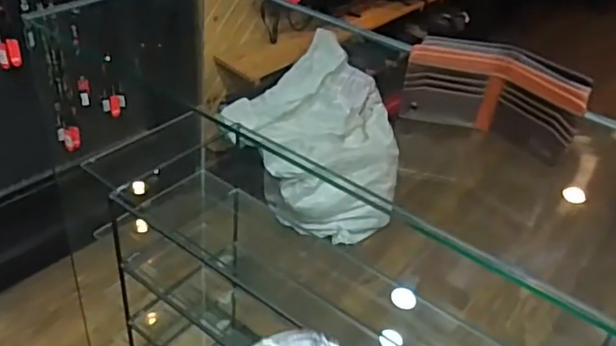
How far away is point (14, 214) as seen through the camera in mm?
1681

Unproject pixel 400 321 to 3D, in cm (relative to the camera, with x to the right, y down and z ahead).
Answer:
(27.8, 44.5, 171.9)

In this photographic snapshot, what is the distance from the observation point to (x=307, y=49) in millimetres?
2148

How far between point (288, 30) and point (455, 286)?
1.130 m

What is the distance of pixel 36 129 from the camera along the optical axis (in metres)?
1.632

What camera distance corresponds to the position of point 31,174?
66.03 inches

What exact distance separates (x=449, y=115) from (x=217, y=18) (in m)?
1.433

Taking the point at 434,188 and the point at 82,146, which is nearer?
the point at 82,146

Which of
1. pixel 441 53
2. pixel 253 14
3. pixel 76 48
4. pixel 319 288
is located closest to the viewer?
pixel 441 53

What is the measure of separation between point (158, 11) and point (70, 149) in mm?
496

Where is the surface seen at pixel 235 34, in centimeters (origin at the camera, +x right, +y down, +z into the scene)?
(-26.3, -50.6, 209.4)

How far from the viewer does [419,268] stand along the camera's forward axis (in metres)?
2.095

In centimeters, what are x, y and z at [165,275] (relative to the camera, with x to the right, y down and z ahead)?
(-35.1, 25.4, 140.1)

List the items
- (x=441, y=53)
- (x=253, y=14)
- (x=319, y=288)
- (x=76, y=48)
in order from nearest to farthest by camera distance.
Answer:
(x=441, y=53) → (x=76, y=48) → (x=319, y=288) → (x=253, y=14)

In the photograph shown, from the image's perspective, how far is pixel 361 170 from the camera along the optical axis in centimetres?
211.8

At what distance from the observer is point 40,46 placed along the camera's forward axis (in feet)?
5.053

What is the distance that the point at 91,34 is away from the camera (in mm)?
1623

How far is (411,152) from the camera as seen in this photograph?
223.9 cm

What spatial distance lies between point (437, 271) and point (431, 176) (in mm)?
375

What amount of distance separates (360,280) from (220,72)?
2.906 feet

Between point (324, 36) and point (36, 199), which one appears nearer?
point (36, 199)

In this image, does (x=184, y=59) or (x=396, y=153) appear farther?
(x=396, y=153)

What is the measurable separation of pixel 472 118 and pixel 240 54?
1477 millimetres
